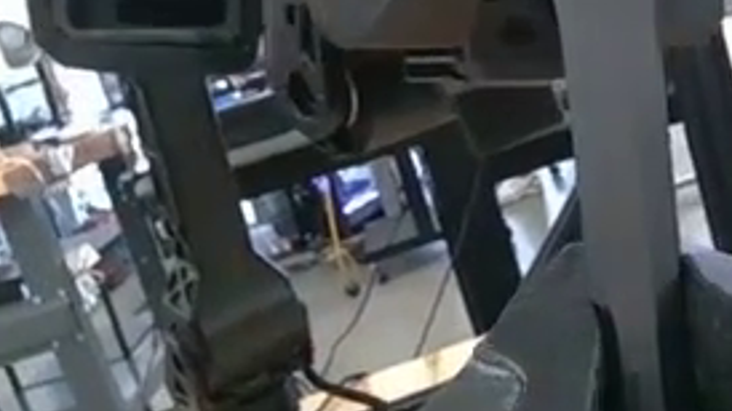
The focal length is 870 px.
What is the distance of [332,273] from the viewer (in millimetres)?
3710

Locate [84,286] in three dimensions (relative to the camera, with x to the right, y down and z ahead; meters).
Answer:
(-0.590, 0.170, 2.078)

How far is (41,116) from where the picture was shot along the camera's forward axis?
2323mm

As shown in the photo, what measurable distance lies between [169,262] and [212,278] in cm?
2.7

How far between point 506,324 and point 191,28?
5.09 inches

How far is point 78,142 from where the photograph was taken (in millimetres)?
2233

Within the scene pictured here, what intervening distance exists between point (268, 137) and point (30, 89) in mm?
1368

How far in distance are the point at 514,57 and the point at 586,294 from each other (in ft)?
0.373

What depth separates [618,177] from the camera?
0.305 feet

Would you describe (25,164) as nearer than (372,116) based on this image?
No

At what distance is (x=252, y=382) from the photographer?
60.7 centimetres

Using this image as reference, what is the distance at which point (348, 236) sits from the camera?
3817 mm

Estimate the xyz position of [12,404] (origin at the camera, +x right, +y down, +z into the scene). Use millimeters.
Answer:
(-836, 477, 2399)

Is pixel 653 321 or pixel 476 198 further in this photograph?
pixel 476 198

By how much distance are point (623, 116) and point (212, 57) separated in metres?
0.109

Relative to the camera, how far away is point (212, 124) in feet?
1.842

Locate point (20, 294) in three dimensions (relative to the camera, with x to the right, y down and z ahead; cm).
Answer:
(-79.2, 20.3, 229.7)

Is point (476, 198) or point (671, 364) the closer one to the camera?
point (671, 364)

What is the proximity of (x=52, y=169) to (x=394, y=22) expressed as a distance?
2005 mm

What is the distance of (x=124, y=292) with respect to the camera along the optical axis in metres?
2.416

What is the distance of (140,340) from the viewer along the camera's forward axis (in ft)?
7.976

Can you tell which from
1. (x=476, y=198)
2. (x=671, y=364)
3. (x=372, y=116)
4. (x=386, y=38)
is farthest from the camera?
(x=476, y=198)

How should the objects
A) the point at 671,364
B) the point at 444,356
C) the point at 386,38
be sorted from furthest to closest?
1. the point at 444,356
2. the point at 386,38
3. the point at 671,364
